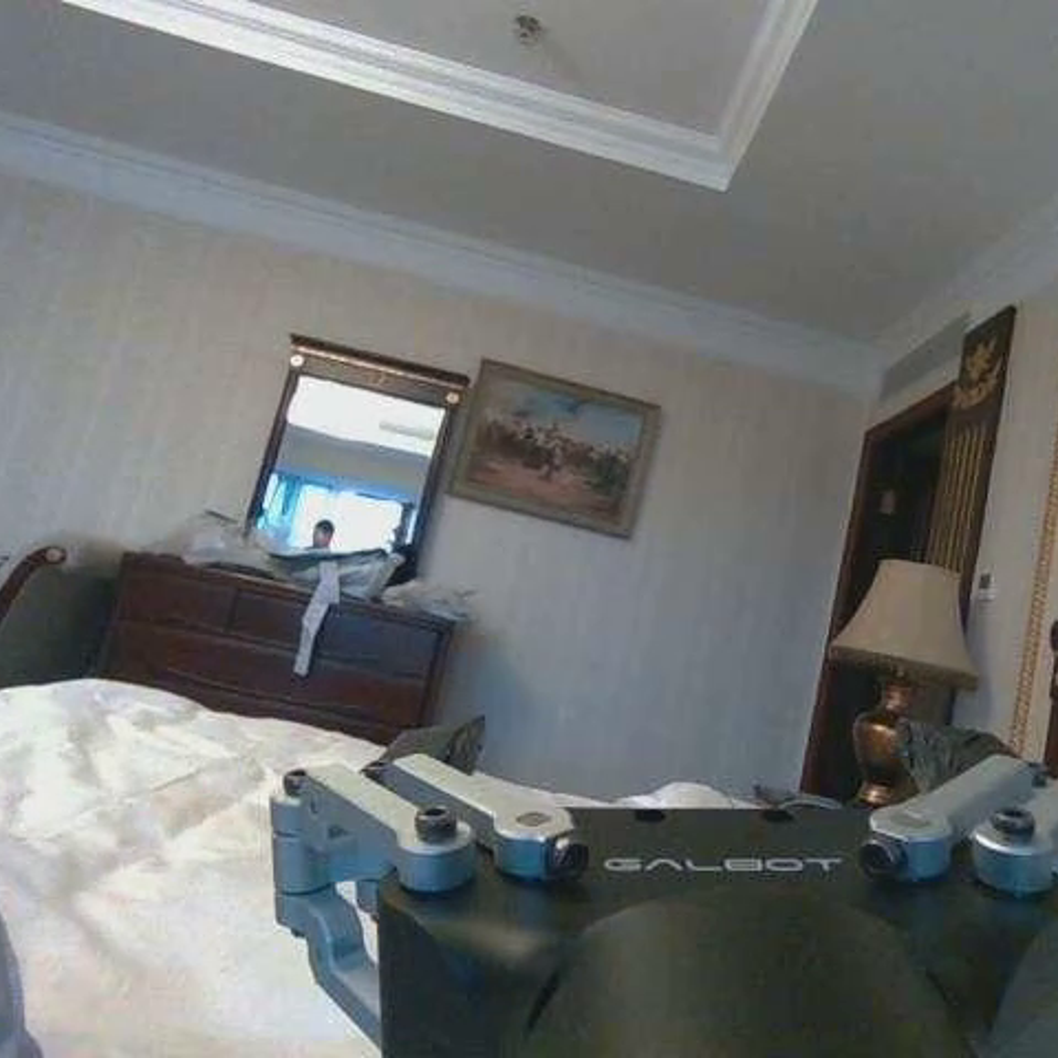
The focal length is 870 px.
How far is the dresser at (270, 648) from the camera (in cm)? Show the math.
True span ≈ 115.3 cm
Edge pixels: (111, 610), (437, 689)
Apparent span = √((437 − 111)² + (689 − 610)²) = 335 px
Depth = focal length × true span / apparent span = 870 × 115.3 / 335 = 299.4 cm
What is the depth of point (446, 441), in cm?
367.5
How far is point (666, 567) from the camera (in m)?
3.794
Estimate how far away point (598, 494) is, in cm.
377.5
